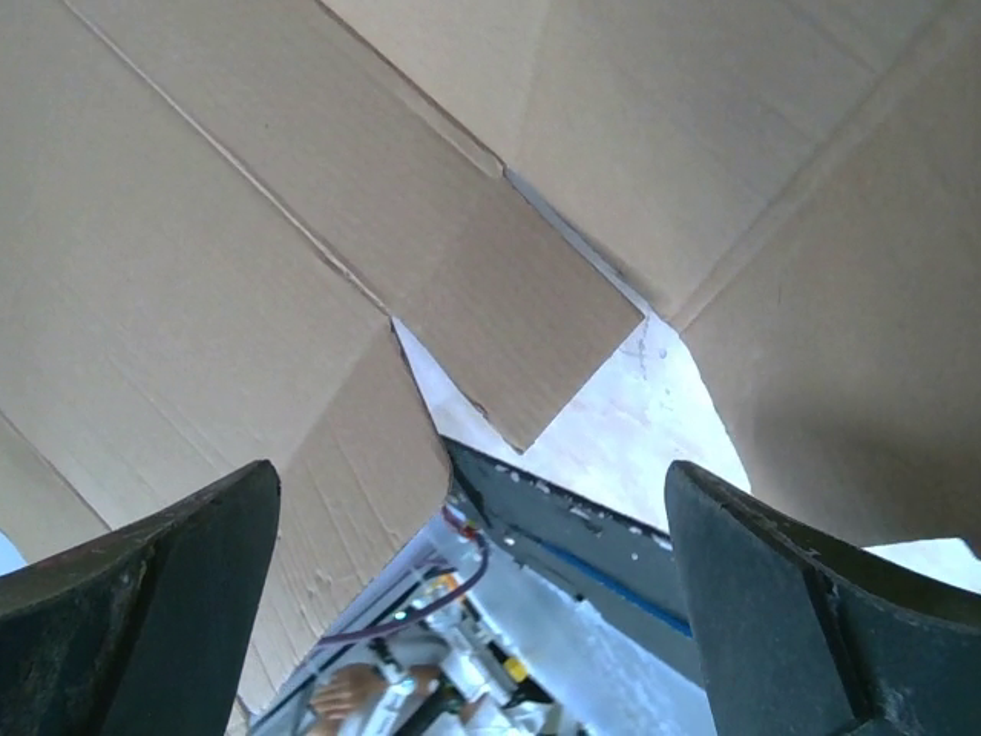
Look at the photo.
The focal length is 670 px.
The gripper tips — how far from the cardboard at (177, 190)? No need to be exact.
I'd put it at 16 cm.
